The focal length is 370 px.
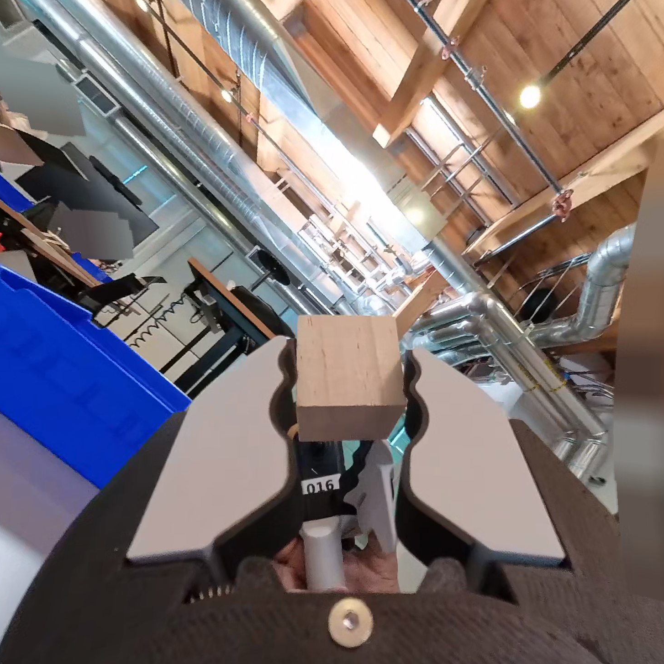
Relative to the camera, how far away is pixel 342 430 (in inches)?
5.63

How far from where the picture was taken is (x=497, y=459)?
7.5 cm

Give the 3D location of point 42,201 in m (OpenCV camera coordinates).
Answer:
(-2.612, -1.142, 3.717)

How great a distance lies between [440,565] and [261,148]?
535.1 centimetres

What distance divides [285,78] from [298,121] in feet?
0.876

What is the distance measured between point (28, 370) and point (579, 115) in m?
3.015

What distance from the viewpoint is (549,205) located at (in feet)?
8.025

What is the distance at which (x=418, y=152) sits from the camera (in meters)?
3.460

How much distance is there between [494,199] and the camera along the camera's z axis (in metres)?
3.212

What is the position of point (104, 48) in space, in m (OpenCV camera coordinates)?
(-2.957, -3.669, 5.555)

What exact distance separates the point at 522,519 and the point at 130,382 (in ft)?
1.306

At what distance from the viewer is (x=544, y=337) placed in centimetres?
278.2

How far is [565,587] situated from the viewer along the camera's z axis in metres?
0.051

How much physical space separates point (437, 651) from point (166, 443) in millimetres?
68

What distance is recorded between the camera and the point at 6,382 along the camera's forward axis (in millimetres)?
371

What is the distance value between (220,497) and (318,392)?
6.4 cm

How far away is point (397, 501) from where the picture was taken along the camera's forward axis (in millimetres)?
74

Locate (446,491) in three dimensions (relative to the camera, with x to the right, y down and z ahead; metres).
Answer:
(0.023, 0.032, 0.068)
